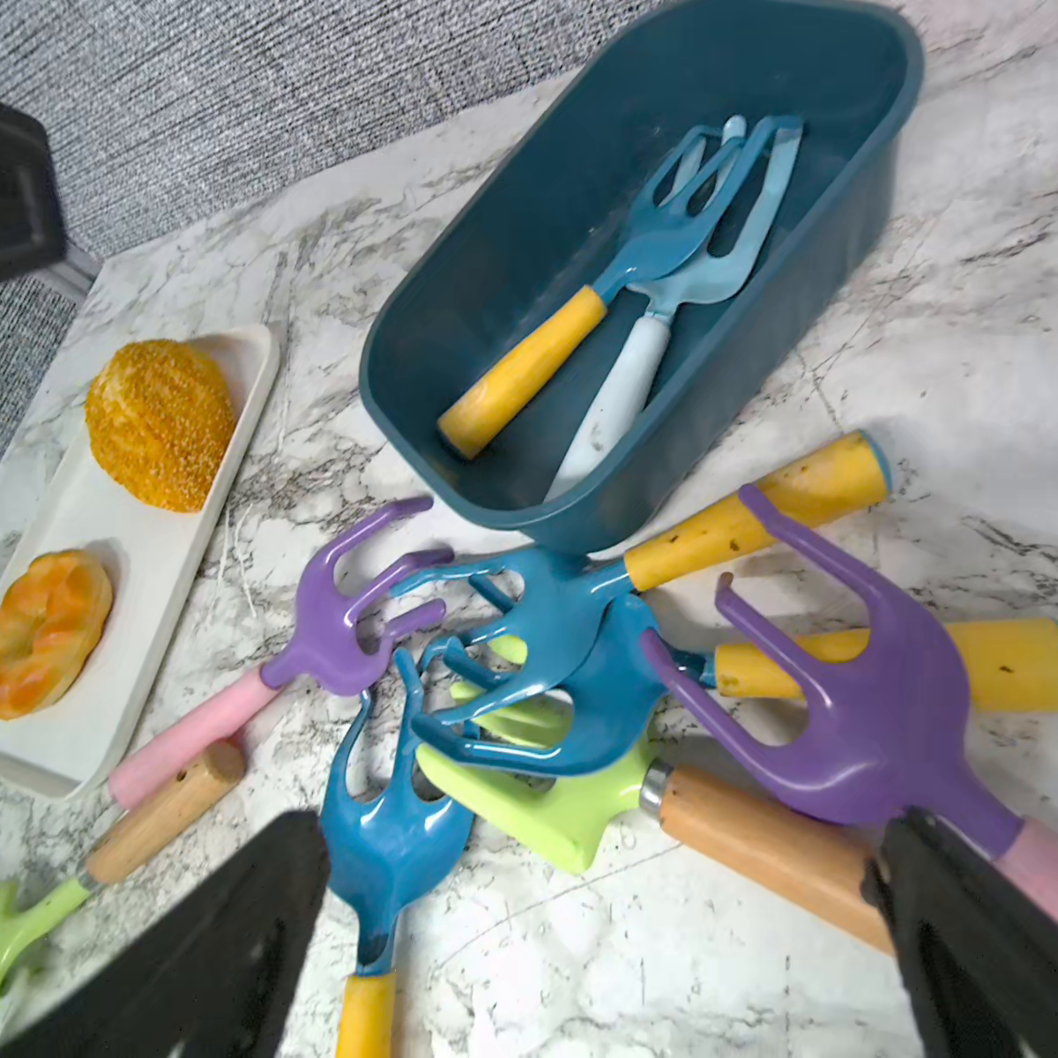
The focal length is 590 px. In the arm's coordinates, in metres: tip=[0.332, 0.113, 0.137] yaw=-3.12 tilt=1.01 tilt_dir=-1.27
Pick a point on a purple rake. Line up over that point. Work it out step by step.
Purple rake: pixel (868, 698)
Spot straight below the gripper: (742, 850)
Error right in the image ~ 0.044 m
Error up in the image ~ 0.037 m
Image right, in the arm's axes = (cos(yaw), sin(yaw)) = (cos(-3.12), sin(-3.12)) = (-1.000, -0.022)
Image up, in the arm's axes = (-sin(yaw), cos(yaw)) = (0.022, -1.000)
Move = error right * image right + error up * image up = 0.044 * (-1.000, -0.022) + 0.037 * (0.022, -1.000) = (-0.043, -0.038) m
Goal = tip + move = (0.332, 0.113) + (-0.043, -0.038) = (0.289, 0.075) m
Length of the move = sqrt((-0.043)**2 + (-0.038)**2) = 0.057 m
Lined up before the move (within 0.02 m)? 0.057 >= 0.02, so no
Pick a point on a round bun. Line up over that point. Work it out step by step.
Round bun: pixel (158, 420)
Spot straight below the gripper: (742, 850)
Error right in the image ~ -0.343 m
Error up in the image ~ 0.224 m
Image right, in the arm's axes = (cos(yaw), sin(yaw)) = (cos(-3.12), sin(-3.12)) = (-1.000, -0.022)
Image up, in the arm's axes = (-sin(yaw), cos(yaw)) = (0.022, -1.000)
Move = error right * image right + error up * image up = -0.343 * (-1.000, -0.022) + 0.224 * (0.022, -1.000) = (0.348, -0.216) m
Goal = tip + move = (0.332, 0.113) + (0.348, -0.216) = (0.680, -0.103) m
Length of the move = sqrt(0.348**2 + (-0.216)**2) = 0.410 m
Lined up before the move (within 0.02 m)? 0.410 >= 0.02, so no
